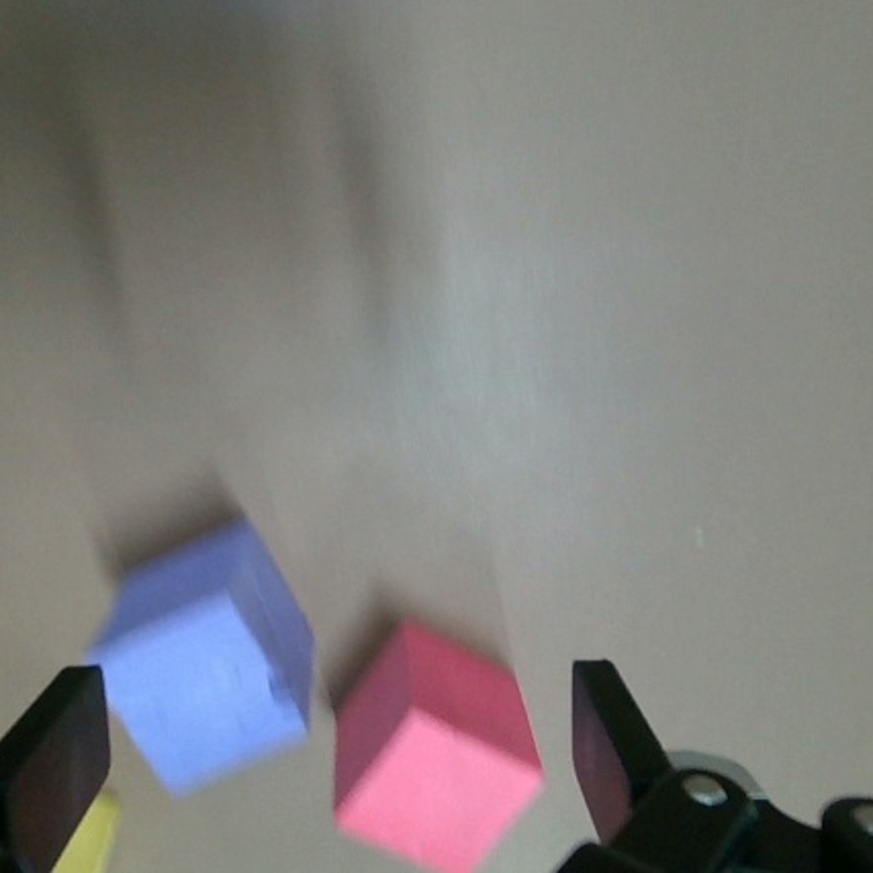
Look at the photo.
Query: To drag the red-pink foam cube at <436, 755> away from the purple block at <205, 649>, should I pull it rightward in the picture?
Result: yes
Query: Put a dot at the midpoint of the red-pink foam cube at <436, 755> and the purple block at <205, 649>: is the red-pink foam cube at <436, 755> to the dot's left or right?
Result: right
